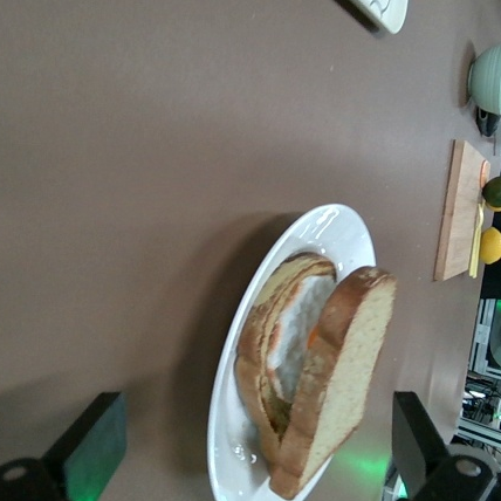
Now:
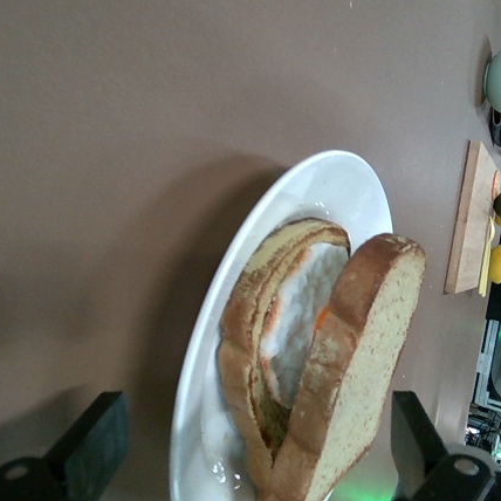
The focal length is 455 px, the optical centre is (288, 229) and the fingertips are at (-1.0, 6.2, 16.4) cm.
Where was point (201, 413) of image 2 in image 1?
[226, 410]
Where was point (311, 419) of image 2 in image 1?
[306, 414]
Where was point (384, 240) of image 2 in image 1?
[358, 277]
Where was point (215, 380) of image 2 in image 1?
[234, 385]
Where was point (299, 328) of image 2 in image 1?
[295, 344]
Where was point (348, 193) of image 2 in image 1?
[334, 231]
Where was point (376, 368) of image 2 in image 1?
[357, 370]
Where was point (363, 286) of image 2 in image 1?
[341, 317]
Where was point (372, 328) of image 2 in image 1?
[350, 345]
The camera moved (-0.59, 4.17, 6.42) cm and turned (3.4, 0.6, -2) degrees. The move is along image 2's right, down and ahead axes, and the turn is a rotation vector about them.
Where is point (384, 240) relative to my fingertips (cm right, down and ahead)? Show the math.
Match in image 1: (358, 277)
Lens distortion: small
Without the rotation = (358, 277) rotated by (-3.4, -0.6, 2) degrees = (351, 307)
Shift in y = 307 − 240 = 67 px
Pixels from centre = 307 − 229 = 78 px
Depth = (focal length × move down − pixels from centre × move ahead) / shift = (455 × 4.17 − 78 × 6.42) / 67 = (1897.35 − 500.76) / 67 = 1396.59 / 67 = 20.8 cm
Right of the camera = (x − centre x) × depth / focal length = (384 − 288) × 20.8 / 455 = 4.4 cm
Down from the camera = (y − centre y) × depth / focal length = (240 − 229) × 20.8 / 455 = 0.5 cm
From the fingertips = (right, down, depth) − fingertips = (4.4, 0.5, 20.8) − (-1.0, 6.2, 16.4) = (5.4, -5.7, 4.4) cm
Would closing now pinch that exact spot? no
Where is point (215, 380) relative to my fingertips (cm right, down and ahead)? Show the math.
Match in image 1: (234, 385)
Lens distortion: small
Without the rotation = (234, 385) rotated by (-3.4, -0.6, 2) degrees = (222, 414)
Shift in y = 414 − 380 = 34 px
Pixels from centre = 414 − 229 = 185 px
Depth = (focal length × move down − pixels from centre × move ahead) / shift = (455 × 4.17 − 185 × 6.42) / 34 = (1897.35 − 1187.7) / 34 = 709.65 / 34 = 20.9 cm
Right of the camera = (x − centre x) × depth / focal length = (215 − 288) × 20.9 / 455 = -3.4 cm
Down from the camera = (y − centre y) × depth / focal length = (380 − 229) × 20.9 / 455 = 6.9 cm
From the fingertips = (right, down, depth) − fingertips = (-3.4, 6.9, 20.9) − (-1.0, 6.2, 16.4) = (-2.4, 0.7, 4.5) cm
Would closing now pinch that exact spot? no
